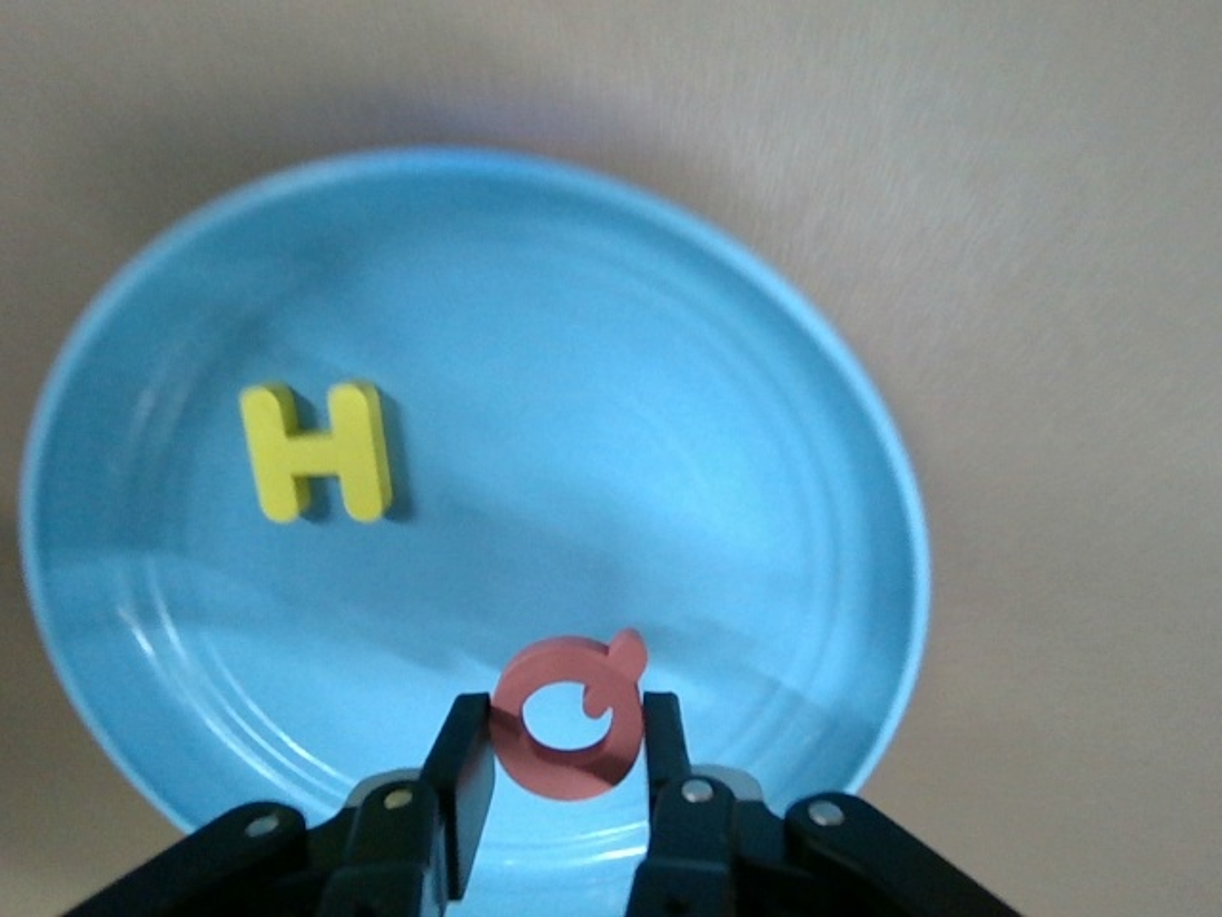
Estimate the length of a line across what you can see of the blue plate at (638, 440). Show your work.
True size ≈ 18.1 cm
Edges: (24, 498), (909, 469)
Apparent size = √((909 - 24)² + (498 - 469)²) = 885 px
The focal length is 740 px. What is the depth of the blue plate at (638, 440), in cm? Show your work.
Depth = focal length × true size / apparent size = 740 × 18.1 / 885 = 15.1 cm
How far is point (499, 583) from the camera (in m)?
0.180
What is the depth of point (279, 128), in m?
0.148
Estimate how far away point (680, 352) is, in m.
0.159
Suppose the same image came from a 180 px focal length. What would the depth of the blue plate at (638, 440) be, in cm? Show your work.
Depth = focal length × true size / apparent size = 180 × 18.1 / 885 = 3.7 cm
